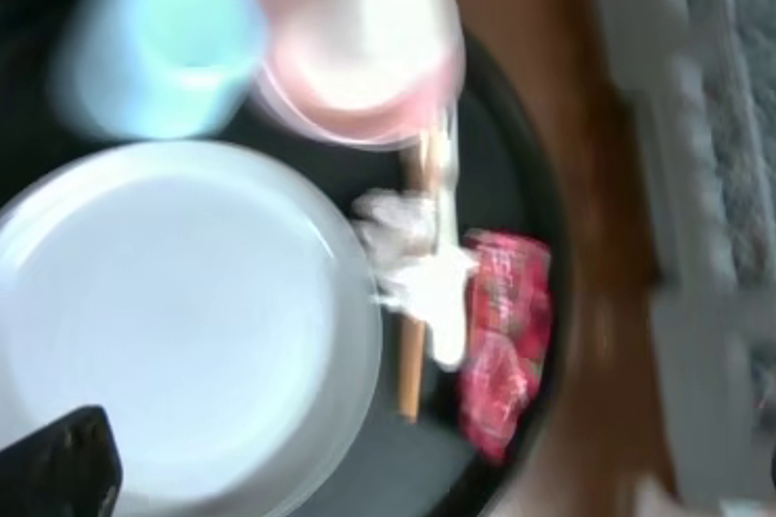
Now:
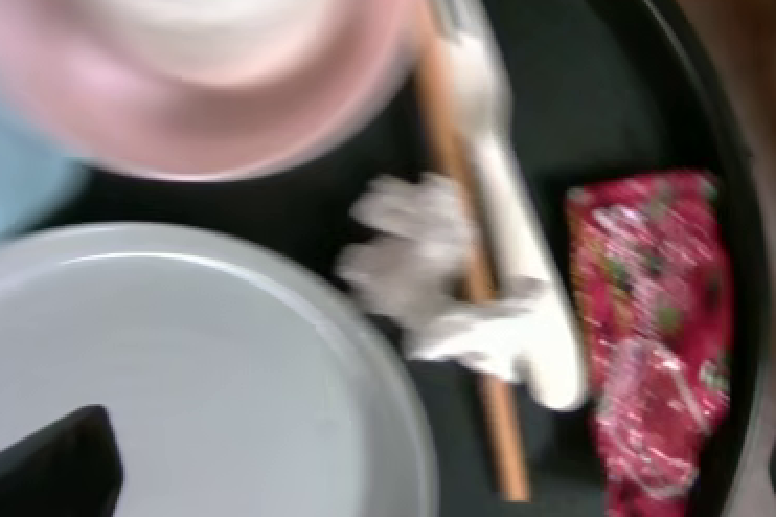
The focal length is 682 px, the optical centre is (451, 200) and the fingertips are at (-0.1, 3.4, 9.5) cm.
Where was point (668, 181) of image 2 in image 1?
[529, 245]
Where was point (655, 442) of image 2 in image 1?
[495, 400]
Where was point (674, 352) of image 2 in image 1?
[515, 347]
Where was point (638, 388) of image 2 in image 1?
[492, 363]
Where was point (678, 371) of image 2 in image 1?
[515, 359]
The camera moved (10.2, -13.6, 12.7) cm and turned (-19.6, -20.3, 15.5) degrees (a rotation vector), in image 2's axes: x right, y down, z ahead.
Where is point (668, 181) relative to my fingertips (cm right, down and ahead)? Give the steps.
In image 1: (529, 245)
Lens distortion: small
Without the rotation = (529, 245) rotated by (19.6, 20.3, -15.5) degrees = (781, -66)
Shift in y = -66 − 181 = -247 px
Pixels from centre = -66 − 200 = -266 px
Depth = (focal length × move down − pixels from centre × move ahead) / shift = (682 × (-13.6) − (-266) × 12.7) / (-247) = (-9275.2 − (-3378.2)) / (-247) = -5897 / (-247) = 23.9 cm
Right of the camera = (x − centre x) × depth / focal length = (668 − 451) × 23.9 / 682 = 7.6 cm
Down from the camera = (y − centre y) × depth / focal length = (181 − 200) × 23.9 / 682 = -0.7 cm
Offset = (right, down, depth) − fingertips = (7.6, -0.7, 23.9) − (-0.1, 3.4, 9.5) = (7.7, -4.1, 14.4) cm
Is that point where the fingertips would close? no
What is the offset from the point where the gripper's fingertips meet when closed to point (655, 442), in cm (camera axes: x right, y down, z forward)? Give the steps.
In image 1: (495, 400)
Lens distortion: small
Without the rotation = (495, 400) rotated by (19.6, 20.3, -15.5) degrees = (772, 114)
Shift in y = 114 − 442 = -328 px
Pixels from centre = 114 − 200 = -86 px
Depth = (focal length × move down − pixels from centre × move ahead) / shift = (682 × (-13.6) − (-86) × 12.7) / (-328) = (-9275.2 − (-1092.2)) / (-328) = -8183 / (-328) = 24.9 cm
Right of the camera = (x − centre x) × depth / focal length = (655 − 451) × 24.9 / 682 = 7.4 cm
Down from the camera = (y − centre y) × depth / focal length = (442 − 200) × 24.9 / 682 = 8.8 cm
Offset = (right, down, depth) − fingertips = (7.4, 8.8, 24.9) − (-0.1, 3.4, 9.5) = (7.5, 5.4, 15.4) cm
Is that point where the fingertips would close? no
